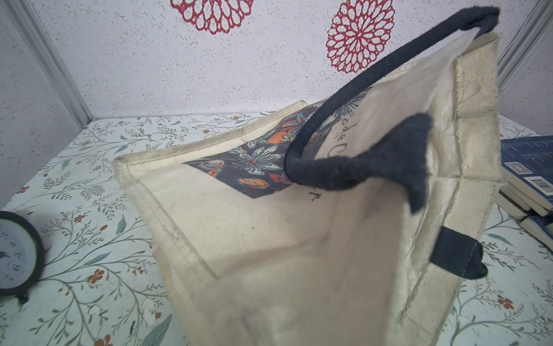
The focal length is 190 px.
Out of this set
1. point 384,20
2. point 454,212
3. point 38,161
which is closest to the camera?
point 454,212

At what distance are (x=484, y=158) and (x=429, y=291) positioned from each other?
0.16m

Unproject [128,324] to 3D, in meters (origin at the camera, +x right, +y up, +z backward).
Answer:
(-0.137, -0.147, -0.198)

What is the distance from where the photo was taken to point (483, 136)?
217mm

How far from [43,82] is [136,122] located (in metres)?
0.19

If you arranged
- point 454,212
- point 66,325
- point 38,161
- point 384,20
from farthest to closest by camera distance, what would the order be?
1. point 384,20
2. point 38,161
3. point 454,212
4. point 66,325

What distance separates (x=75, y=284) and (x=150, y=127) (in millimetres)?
338

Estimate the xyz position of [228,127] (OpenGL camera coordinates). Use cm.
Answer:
(-8.6, 10.1, -47.5)

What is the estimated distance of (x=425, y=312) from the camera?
0.582 ft

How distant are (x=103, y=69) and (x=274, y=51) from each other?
41.2cm

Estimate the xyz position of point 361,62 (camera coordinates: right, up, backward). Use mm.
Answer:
(270, 278, -528)

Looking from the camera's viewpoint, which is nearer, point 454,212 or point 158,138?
point 454,212

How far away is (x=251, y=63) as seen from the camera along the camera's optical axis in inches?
19.49

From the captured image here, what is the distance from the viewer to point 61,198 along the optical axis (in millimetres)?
312

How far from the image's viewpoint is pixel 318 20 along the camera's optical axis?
456 millimetres

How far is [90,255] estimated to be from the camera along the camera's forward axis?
24.7 centimetres

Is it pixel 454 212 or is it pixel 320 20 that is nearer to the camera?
pixel 454 212

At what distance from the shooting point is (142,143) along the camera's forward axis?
16.72 inches

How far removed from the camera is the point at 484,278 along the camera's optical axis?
0.23m

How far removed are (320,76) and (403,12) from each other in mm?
222

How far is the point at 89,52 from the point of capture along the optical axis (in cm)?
43.7

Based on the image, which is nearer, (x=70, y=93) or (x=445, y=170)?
(x=445, y=170)

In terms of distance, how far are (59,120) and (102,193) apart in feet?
1.00
